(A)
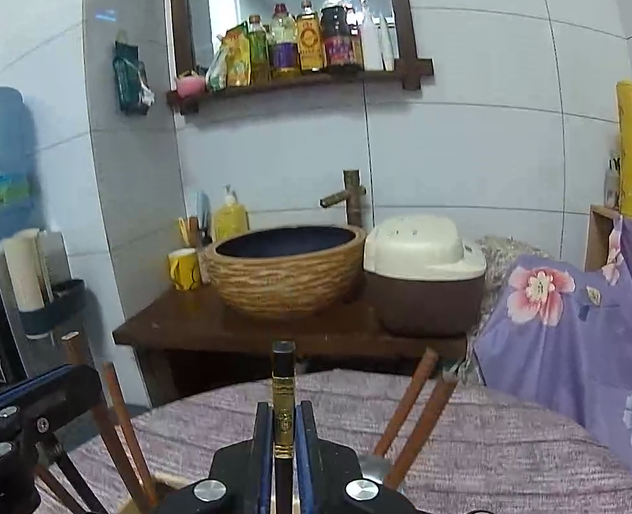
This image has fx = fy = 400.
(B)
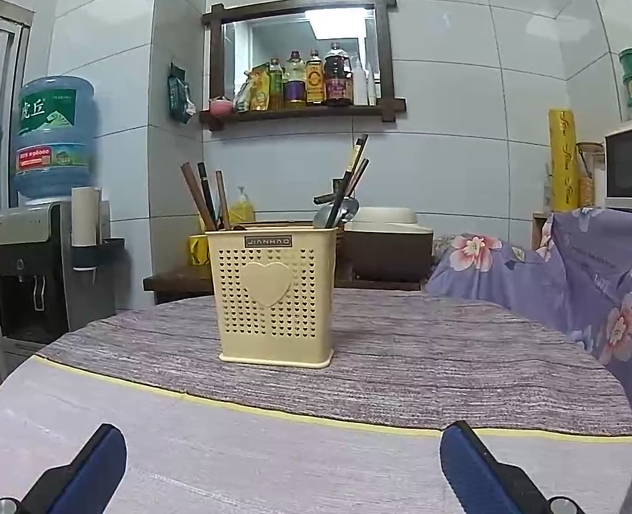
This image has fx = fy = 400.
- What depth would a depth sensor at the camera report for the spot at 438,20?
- about 130.6 cm
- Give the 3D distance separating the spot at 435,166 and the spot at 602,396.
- about 117.2 cm
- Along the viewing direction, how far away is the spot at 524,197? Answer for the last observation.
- about 133.8 cm
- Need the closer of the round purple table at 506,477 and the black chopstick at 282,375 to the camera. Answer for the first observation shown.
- the black chopstick
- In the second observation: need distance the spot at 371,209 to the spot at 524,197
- about 76.5 cm
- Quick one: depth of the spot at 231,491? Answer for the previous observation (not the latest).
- about 7.2 cm
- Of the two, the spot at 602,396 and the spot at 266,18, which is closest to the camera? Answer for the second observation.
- the spot at 602,396
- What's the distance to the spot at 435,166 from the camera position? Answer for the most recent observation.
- about 138.2 cm
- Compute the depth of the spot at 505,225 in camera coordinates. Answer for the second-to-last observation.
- about 106.5 cm
